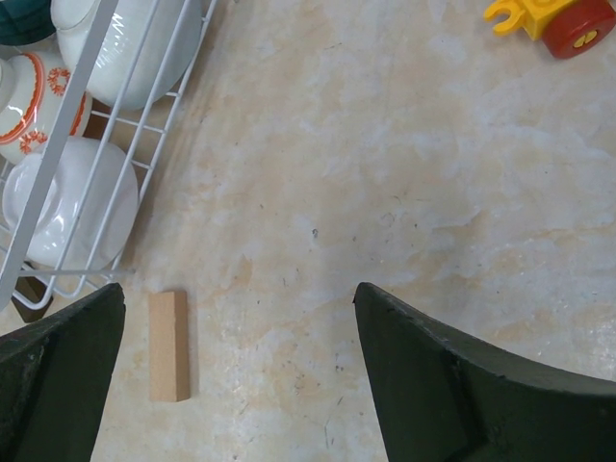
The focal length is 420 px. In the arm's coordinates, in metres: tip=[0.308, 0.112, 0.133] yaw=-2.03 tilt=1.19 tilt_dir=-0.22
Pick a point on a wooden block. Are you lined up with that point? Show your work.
Wooden block: at (169, 368)
Going straight down, the gripper lands at: (343, 312)
Offset right in the picture: about -0.120 m
Offset up in the picture: about -0.036 m
Picture right, in the arm's axes = (cos(yaw), sin(yaw)) = (cos(-2.03), sin(-2.03)) = (-0.443, -0.896)
Picture up, in the arm's axes = (-sin(yaw), cos(yaw)) = (0.896, -0.443)
Move = offset right * picture right + offset up * picture up = -0.120 * (-0.443, -0.896) + (-0.036) * (0.896, -0.443) = (0.021, 0.123) m
Target = tip + move = (0.308, 0.112) + (0.021, 0.123) = (0.329, 0.235) m
Distance to move = sqrt(0.021^2 + 0.123^2) = 0.125 m
Lined up (within 0.02 m)? 0.125 >= 0.02, so no
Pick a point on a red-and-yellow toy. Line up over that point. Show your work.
Red-and-yellow toy: at (572, 23)
Going straight down, the gripper lands at: (343, 312)
Offset right in the picture: about 0.128 m
Offset up in the picture: about 0.127 m
Picture right, in the arm's axes = (cos(yaw), sin(yaw)) = (cos(-2.03), sin(-2.03)) = (-0.443, -0.896)
Picture up, in the arm's axes = (-sin(yaw), cos(yaw)) = (0.896, -0.443)
Move = offset right * picture right + offset up * picture up = 0.128 * (-0.443, -0.896) + 0.127 * (0.896, -0.443) = (0.057, -0.171) m
Target = tip + move = (0.308, 0.112) + (0.057, -0.171) = (0.365, -0.059) m
Distance to move = sqrt(0.057^2 + (-0.171)^2) = 0.180 m
Lined up already (within 0.02 m)? 0.180 >= 0.02, so no
